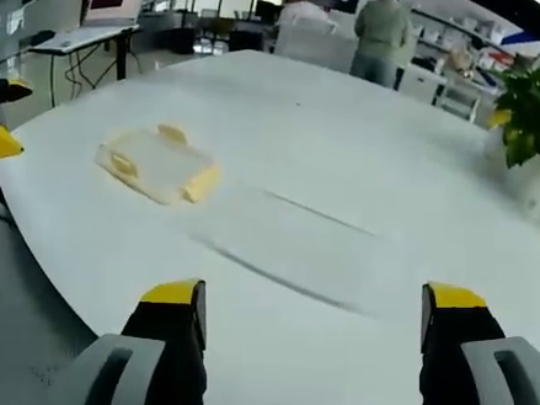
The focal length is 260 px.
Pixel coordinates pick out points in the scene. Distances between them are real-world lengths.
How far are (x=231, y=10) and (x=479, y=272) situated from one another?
565.8 centimetres

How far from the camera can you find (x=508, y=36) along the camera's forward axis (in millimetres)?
2863

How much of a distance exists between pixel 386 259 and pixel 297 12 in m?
2.457

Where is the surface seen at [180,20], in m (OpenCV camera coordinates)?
(-1.959, -3.507, 4.052)

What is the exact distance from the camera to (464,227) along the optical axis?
325mm

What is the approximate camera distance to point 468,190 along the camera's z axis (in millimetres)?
415

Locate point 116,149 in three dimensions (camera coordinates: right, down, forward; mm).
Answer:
(-241, -73, 348)

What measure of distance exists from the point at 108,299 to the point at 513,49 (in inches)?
268.64

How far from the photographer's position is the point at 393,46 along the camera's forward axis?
2056 mm

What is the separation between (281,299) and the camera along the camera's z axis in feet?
0.729

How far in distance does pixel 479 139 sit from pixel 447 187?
586 mm

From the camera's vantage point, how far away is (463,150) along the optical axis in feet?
1.917

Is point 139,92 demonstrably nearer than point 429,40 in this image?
Yes

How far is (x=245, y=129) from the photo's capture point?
45.8 cm

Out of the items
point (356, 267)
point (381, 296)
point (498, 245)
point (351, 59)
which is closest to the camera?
point (381, 296)

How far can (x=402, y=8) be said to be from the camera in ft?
6.151

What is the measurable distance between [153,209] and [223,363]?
18.4cm

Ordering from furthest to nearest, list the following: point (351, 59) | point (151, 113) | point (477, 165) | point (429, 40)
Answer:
point (429, 40)
point (351, 59)
point (477, 165)
point (151, 113)

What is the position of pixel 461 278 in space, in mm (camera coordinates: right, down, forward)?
(229, 103, 248)

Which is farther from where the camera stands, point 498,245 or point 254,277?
point 498,245

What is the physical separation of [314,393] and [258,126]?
1.423 ft

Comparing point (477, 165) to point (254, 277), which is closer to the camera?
point (254, 277)

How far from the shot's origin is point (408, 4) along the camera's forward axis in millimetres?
3501
